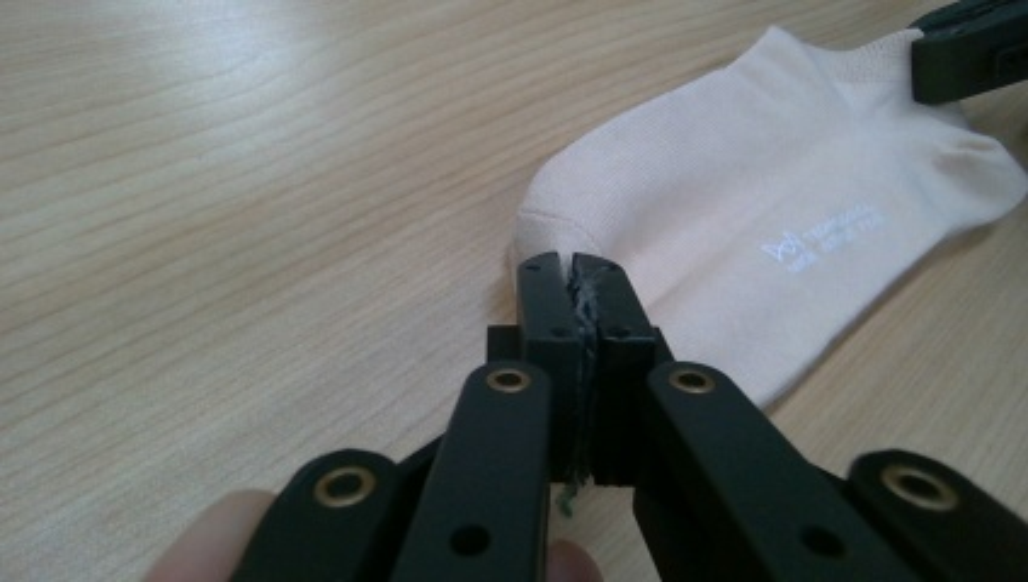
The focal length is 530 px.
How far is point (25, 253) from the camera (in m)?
0.113
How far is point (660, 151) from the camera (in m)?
0.131
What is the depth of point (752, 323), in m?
0.117
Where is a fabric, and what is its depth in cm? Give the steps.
Location: (772, 187)
Opposite edges: (672, 90), (855, 319)
Size in pixels = √((855 - 672)² + (319 - 90)²) = 293 px
Real size ≈ 7.8 cm
Distance from the camera = focal length · real size / size in pixels = 530 · 7.8 / 293 = 14.1 cm
